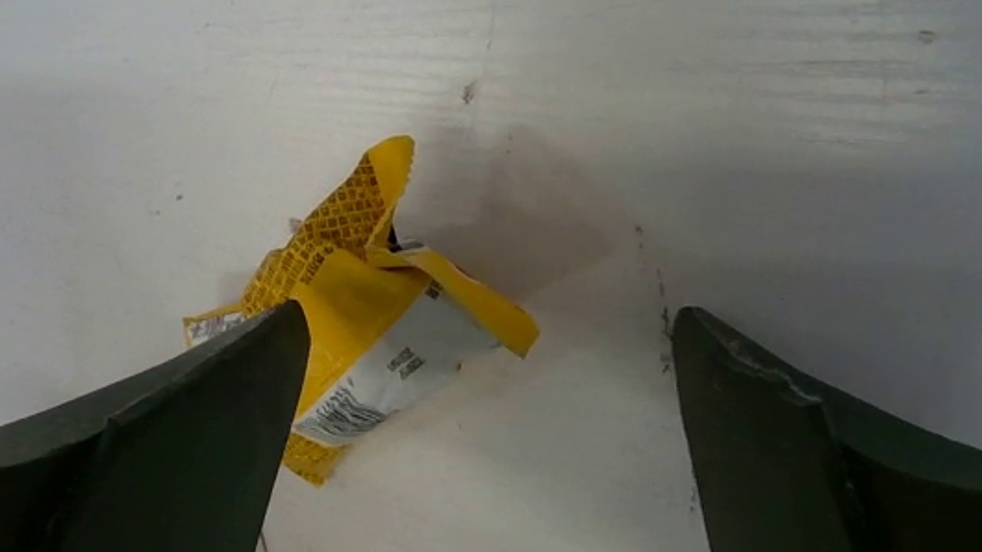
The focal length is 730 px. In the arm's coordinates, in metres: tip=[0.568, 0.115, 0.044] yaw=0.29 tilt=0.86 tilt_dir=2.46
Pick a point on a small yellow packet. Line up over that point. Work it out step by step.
Small yellow packet: pixel (352, 315)
Where the gripper would land: (490, 325)
Gap right in the picture ≈ -0.020 m
Gap up in the picture ≈ 0.004 m
Picture right, in the arm's axes = (cos(yaw), sin(yaw)) = (cos(0.29), sin(0.29)) = (0.958, 0.286)
Picture up, in the arm's axes = (-sin(yaw), cos(yaw)) = (-0.286, 0.958)
Move = gap right · picture right + gap up · picture up = -0.020 · (0.958, 0.286) + 0.004 · (-0.286, 0.958) = (-0.020, -0.002) m
Target = tip + move = (0.568, 0.115) + (-0.020, -0.002) = (0.548, 0.113) m
Length of the move = √((-0.020)² + (-0.002)²) = 0.02010 m
Lined up already (within 0.02 m)? 0.02010 ≥ 0.02, so no
